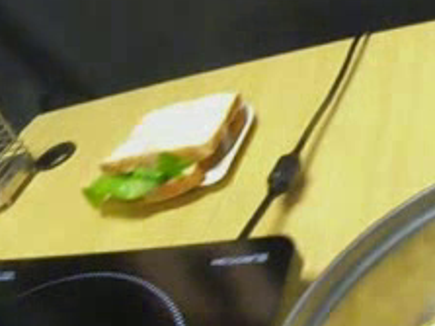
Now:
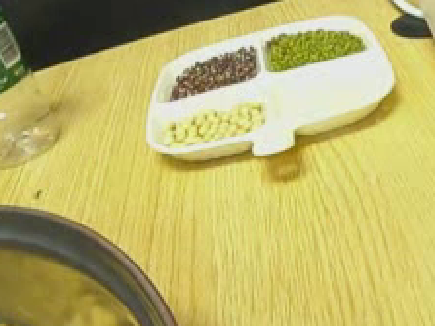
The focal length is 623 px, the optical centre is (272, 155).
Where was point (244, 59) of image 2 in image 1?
out of view
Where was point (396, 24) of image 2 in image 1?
out of view
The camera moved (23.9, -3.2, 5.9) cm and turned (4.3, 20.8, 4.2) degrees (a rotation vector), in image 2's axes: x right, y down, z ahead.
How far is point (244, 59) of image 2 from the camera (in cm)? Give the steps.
Match in image 1: out of view, so can't triangulate
Depth ≈ 44.5 cm
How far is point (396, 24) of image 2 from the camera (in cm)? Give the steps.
Match in image 1: out of view, so can't triangulate
Depth ≈ 45.2 cm
